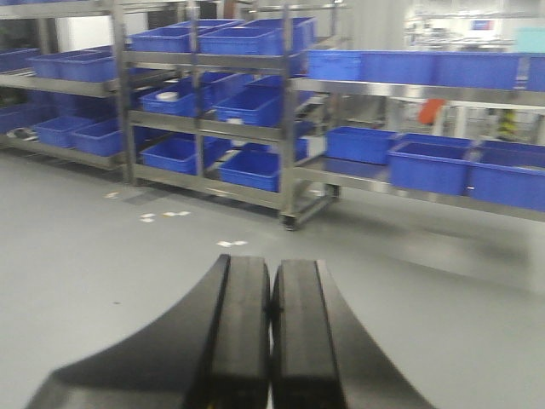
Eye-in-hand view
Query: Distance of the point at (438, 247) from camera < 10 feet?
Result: Yes.
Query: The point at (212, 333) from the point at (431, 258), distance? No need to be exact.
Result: roughly 7 feet
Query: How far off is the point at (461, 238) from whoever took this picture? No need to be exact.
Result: 8 feet from the camera.
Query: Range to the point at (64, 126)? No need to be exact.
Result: It's about 11 feet away.
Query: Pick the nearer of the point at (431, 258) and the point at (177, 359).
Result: The closer one is the point at (177, 359).
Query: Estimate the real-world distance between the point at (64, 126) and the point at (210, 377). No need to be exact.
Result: About 12 feet.
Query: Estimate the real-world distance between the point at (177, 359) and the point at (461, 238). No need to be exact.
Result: 8 feet
